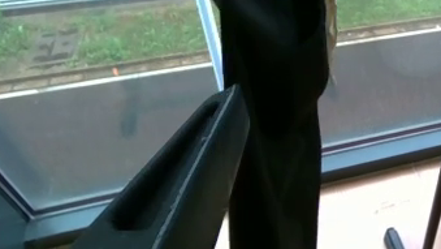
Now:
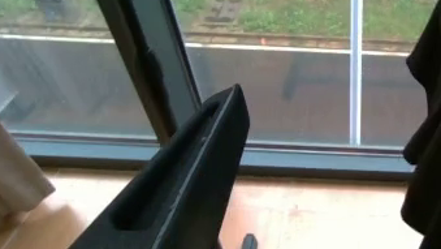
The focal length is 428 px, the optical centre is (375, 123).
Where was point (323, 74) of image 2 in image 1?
[194, 93]
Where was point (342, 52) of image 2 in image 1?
[209, 65]
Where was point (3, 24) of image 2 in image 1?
out of view
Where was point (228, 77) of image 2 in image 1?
[78, 120]
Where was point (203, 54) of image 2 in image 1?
[42, 100]
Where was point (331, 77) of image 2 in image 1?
[204, 93]
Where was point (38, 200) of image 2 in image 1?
out of view
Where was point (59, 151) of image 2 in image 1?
out of view
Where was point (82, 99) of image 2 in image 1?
out of view
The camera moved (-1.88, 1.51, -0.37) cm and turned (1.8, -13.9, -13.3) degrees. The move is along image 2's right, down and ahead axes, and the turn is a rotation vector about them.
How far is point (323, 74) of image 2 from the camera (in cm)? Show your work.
Match in image 1: (194, 93)
Lens distortion: small
Without the rotation = (194, 93) rotated by (-1.8, 13.9, 13.3) degrees = (316, 81)
Shift in x = 316 - 323 = -7 px, too small to triangulate
Depth by eye ≈ 114.8 cm
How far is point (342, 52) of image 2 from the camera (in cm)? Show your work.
Match in image 1: (209, 65)
Lens distortion: small
Without the rotation = (209, 65) rotated by (-1.8, 13.9, 13.3) degrees = (335, 59)
Shift in x = 335 - 342 = -7 px, too small to triangulate
Depth by eye ≈ 110.0 cm
